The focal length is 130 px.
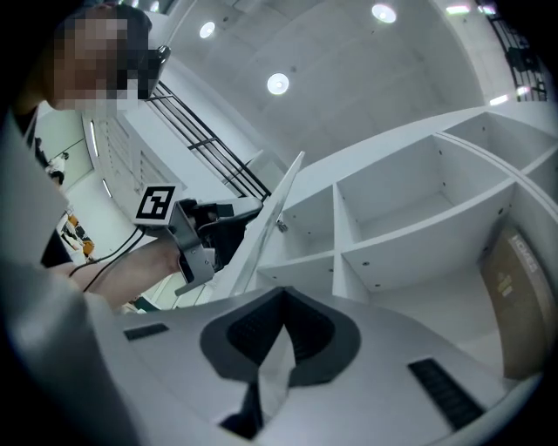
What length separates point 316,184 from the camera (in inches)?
49.71

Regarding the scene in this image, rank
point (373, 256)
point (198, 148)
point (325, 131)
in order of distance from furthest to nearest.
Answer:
point (325, 131) → point (198, 148) → point (373, 256)

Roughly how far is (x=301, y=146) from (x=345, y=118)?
70.05 inches

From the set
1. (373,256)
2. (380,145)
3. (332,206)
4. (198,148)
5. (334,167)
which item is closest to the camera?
(373,256)

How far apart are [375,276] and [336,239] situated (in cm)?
14.4

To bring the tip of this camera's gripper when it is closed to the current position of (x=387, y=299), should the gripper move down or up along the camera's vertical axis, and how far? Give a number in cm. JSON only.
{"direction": "down", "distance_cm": 16.4}

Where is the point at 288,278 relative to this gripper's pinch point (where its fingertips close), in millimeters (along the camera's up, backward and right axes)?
(-118, -278, 22)

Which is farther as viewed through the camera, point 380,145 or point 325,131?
point 325,131

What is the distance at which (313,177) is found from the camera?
4.923 ft

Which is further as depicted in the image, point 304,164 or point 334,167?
point 304,164

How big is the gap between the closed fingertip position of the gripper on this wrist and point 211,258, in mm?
106

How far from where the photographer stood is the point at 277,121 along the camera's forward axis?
12.360ft

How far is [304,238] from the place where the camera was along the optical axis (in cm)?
68.6

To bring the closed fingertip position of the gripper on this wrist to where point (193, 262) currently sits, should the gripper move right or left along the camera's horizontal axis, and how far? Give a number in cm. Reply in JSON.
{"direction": "left", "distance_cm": 10.9}

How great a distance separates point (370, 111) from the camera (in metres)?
2.854

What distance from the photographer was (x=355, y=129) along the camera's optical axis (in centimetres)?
340.0

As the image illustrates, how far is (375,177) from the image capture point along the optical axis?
40.0cm

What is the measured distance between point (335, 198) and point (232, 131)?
3720mm

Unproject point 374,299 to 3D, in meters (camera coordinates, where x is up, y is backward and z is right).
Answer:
(-0.226, -0.309, 0.268)

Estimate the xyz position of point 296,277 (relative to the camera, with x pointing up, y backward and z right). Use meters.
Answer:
(-0.161, -0.367, 0.037)

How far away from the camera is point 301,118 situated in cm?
358.5

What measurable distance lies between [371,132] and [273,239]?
4984mm

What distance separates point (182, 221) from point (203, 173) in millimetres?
1872

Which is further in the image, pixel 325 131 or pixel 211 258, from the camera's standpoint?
pixel 325 131

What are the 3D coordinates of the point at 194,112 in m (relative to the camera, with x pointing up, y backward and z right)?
(2.553, -2.181, -2.051)

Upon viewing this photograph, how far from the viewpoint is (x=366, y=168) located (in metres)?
0.395

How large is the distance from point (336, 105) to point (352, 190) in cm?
452.2
